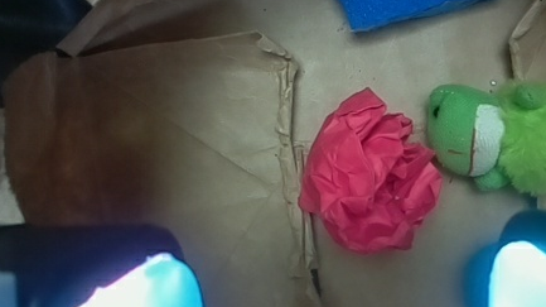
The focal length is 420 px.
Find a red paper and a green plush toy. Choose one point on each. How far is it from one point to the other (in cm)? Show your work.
Red paper: at (371, 185), depth: about 13.6 cm
Green plush toy: at (526, 135), depth: about 15.3 cm
Difference in the image plane: about 6.1 cm
Depth difference = 15.3 - 13.6 = 1.7 cm
Straight-line distance = sqrt(difference in the image plane^2 + depth difference^2) = sqrt(6.1^2 + 1.7^2) = 6.3 cm
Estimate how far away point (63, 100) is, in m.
0.179
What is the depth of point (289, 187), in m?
0.179
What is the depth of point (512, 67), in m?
0.189
